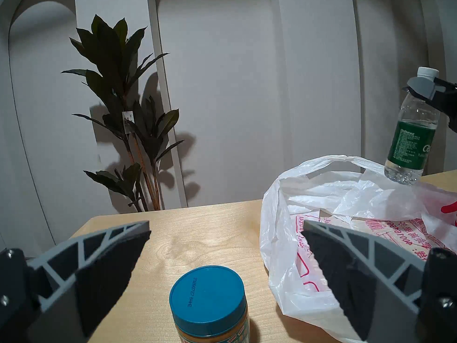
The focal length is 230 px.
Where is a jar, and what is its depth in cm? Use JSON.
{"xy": [206, 298], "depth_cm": 20.1}
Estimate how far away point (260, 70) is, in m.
1.557
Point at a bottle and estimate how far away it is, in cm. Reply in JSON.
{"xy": [417, 117], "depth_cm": 29.1}
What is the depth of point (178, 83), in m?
1.573
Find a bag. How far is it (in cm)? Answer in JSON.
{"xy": [421, 216], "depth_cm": 36.2}
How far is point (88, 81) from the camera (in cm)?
108.0
